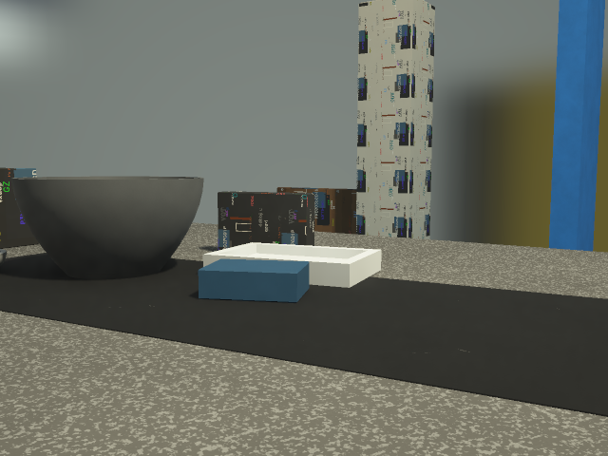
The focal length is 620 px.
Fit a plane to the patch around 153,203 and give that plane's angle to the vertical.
14°
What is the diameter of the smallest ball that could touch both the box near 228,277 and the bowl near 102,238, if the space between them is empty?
2 inches
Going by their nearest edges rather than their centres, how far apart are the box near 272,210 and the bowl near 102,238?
2 inches
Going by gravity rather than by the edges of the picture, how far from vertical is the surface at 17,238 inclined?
0°
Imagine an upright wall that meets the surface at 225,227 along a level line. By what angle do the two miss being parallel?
0°
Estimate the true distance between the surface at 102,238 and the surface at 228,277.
4 inches
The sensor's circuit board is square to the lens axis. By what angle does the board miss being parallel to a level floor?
84°
